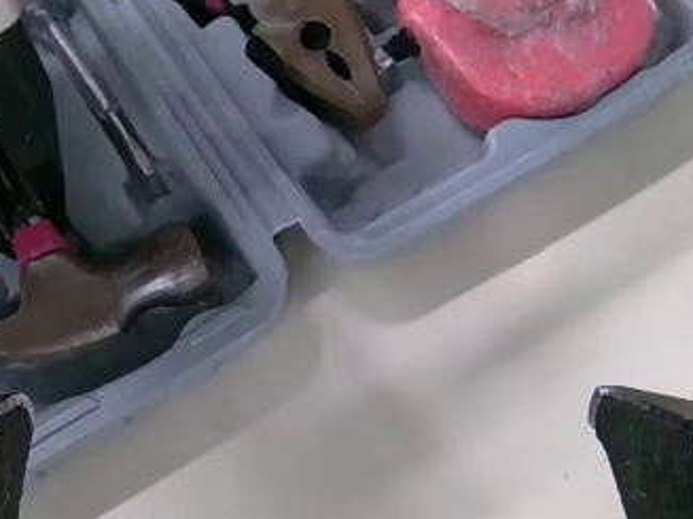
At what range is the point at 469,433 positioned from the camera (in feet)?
0.66

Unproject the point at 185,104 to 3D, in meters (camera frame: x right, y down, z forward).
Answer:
(-0.043, -0.040, 0.221)

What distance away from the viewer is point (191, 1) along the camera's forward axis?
240 millimetres

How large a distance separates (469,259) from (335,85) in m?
0.06

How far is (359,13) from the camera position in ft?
0.76

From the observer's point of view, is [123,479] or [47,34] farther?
[47,34]

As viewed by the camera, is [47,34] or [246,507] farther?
[47,34]

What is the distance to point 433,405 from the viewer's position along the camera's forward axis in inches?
7.97

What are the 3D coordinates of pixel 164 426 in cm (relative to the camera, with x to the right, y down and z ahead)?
(-4.5, 4.1, 19.9)

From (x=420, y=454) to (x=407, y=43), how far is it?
108mm

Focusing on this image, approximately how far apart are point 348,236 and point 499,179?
0.125ft

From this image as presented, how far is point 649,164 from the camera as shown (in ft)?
0.74

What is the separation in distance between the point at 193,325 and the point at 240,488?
0.134 feet

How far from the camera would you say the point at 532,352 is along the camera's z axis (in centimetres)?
20.7

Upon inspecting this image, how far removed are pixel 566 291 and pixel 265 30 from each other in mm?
104

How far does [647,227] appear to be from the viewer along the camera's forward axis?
0.716 ft

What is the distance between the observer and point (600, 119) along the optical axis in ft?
0.70

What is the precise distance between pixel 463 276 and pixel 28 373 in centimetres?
11.1

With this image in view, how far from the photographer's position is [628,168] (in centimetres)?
22.4

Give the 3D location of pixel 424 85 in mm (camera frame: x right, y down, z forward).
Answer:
(20, -45, 230)
